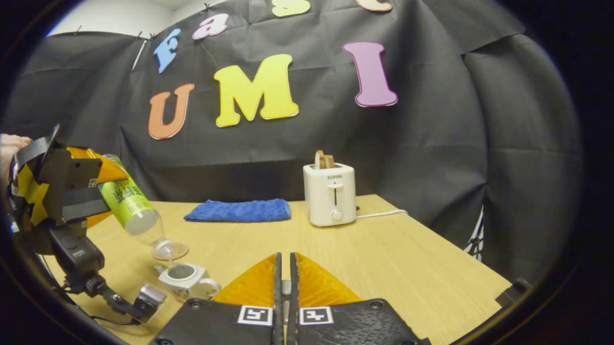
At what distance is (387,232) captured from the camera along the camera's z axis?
0.410m

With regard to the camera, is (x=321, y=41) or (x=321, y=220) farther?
(x=321, y=41)

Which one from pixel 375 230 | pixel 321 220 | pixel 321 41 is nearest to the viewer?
pixel 375 230

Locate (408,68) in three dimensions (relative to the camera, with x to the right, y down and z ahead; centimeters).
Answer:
(39.4, -43.5, 55.9)

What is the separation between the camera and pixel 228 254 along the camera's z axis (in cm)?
34.8

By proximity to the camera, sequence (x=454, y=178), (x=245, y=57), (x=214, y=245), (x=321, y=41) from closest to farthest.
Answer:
(x=214, y=245)
(x=454, y=178)
(x=321, y=41)
(x=245, y=57)

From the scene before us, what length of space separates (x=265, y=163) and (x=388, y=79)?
0.580 metres

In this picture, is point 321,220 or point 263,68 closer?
point 321,220

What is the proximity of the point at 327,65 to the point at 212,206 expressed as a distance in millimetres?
743

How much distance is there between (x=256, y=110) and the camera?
71.2 centimetres

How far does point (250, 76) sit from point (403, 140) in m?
0.675

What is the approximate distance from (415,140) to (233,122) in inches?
27.66

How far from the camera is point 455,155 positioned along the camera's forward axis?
56.1 cm

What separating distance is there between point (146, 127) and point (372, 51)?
1.186m

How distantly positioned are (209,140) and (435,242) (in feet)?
2.833

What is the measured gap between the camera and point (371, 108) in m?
0.620

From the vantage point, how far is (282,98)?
2.263 feet

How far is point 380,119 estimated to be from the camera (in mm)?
626

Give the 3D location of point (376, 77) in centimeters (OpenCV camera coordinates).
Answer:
(25.3, -37.8, 58.3)

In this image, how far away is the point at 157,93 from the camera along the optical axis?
0.774 meters

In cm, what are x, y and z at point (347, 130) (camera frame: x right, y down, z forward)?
(14.5, -16.4, 65.9)

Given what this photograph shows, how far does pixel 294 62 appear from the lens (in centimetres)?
66.6
